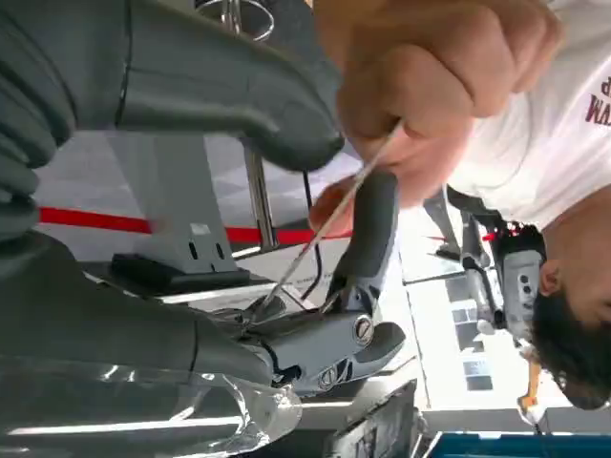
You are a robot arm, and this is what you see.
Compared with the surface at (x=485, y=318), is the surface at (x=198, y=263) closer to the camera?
Yes

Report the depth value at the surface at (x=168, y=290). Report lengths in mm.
About 967 millimetres

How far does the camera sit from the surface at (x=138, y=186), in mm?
About 1142 millimetres

